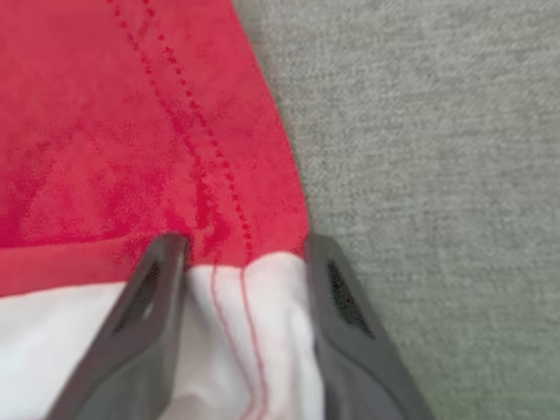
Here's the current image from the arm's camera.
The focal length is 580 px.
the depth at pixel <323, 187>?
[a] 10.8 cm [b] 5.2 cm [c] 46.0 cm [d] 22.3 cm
[a] 10.8 cm

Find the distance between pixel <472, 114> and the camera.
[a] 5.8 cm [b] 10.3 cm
[b] 10.3 cm

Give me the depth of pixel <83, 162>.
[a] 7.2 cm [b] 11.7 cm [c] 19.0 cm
[b] 11.7 cm

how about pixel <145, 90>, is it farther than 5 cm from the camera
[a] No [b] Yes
[b] Yes

